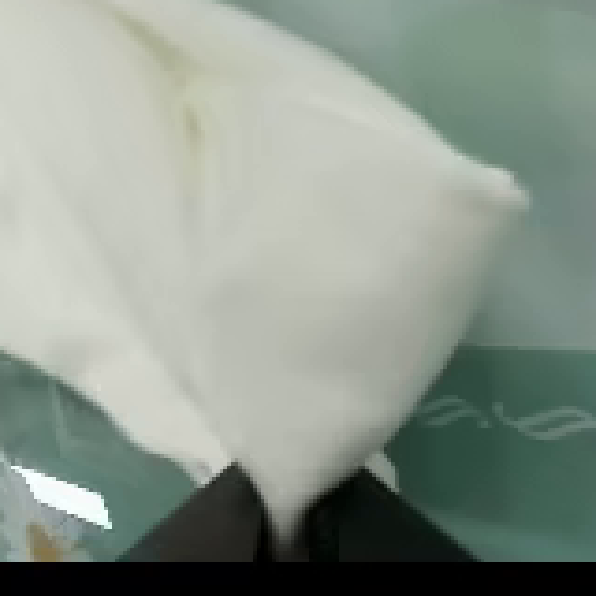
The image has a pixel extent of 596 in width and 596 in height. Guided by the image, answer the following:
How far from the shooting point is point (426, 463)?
0.238 metres

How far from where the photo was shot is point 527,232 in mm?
197

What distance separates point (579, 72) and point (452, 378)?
0.275 feet

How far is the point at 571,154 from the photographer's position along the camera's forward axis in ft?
0.605

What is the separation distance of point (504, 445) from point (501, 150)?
0.074m

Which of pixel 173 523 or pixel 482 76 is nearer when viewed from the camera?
pixel 173 523

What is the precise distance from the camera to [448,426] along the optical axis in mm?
229

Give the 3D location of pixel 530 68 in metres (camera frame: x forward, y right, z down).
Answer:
(0.186, 0.050, -0.050)

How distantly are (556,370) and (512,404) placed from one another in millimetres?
17

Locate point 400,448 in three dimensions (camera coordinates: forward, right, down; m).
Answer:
(0.244, 0.029, 0.043)

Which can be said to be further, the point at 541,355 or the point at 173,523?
the point at 541,355

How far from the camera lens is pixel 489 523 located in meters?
0.226

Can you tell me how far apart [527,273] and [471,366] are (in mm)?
31

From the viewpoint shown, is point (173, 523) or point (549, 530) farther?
point (549, 530)

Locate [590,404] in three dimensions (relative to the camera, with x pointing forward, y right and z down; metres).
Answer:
(0.197, 0.067, 0.024)

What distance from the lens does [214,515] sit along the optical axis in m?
0.148

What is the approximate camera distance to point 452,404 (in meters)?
0.226

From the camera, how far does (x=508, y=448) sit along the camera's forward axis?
8.54 inches

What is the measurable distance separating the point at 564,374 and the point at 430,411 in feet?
0.143

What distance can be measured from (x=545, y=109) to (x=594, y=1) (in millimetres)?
24

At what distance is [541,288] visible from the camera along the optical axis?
0.651 feet
